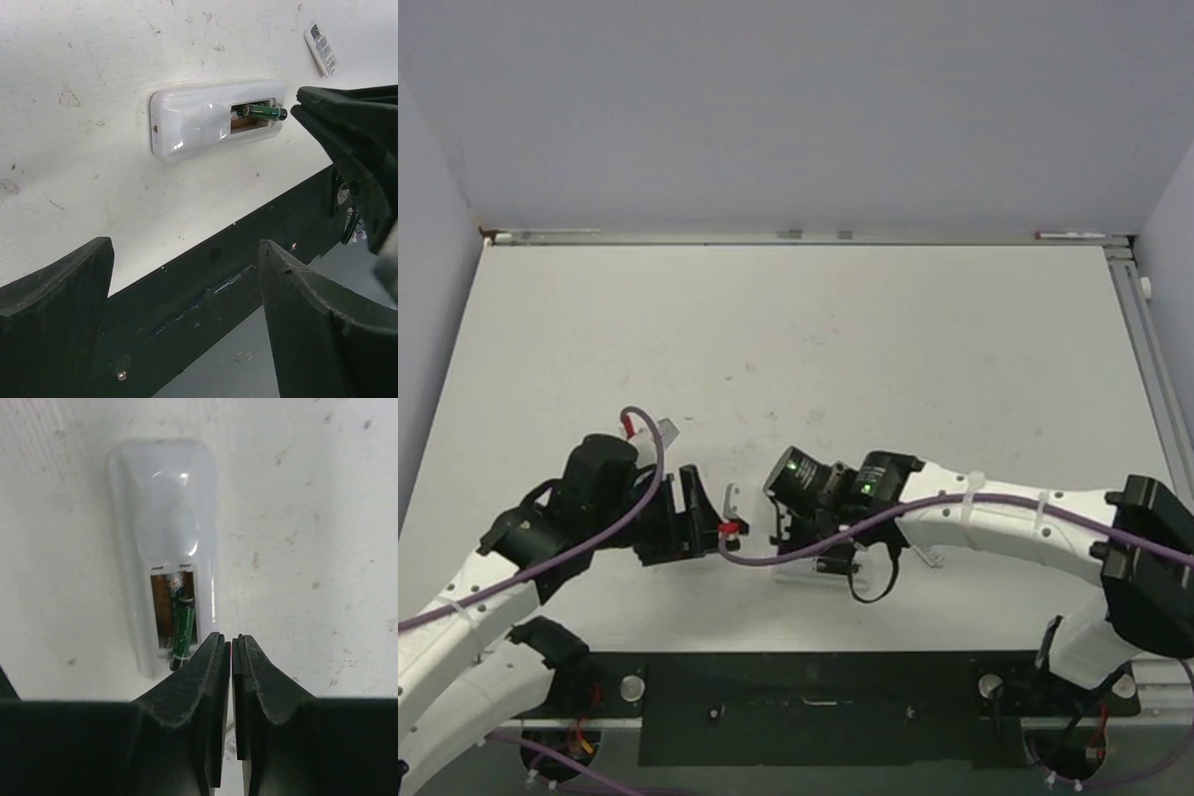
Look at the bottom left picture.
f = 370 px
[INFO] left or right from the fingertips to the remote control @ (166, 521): left
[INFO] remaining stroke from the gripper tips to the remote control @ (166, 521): 5.2 centimetres
